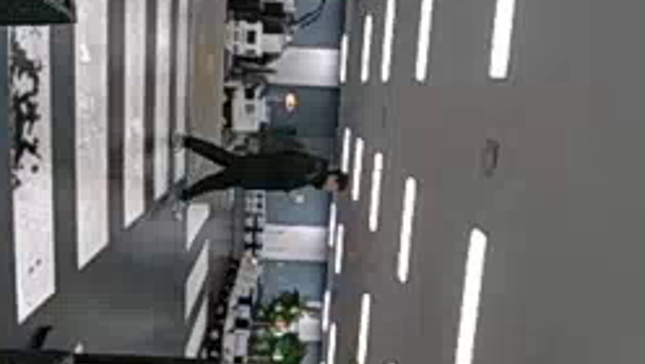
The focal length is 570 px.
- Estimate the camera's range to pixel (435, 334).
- approximately 533.3 cm
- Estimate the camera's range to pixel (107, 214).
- approximately 364.4 cm
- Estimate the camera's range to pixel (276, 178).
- approximately 661.6 cm
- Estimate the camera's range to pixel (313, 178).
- approximately 673.9 cm
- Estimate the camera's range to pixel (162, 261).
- approximately 543.0 cm
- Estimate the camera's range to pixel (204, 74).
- approximately 697.0 cm
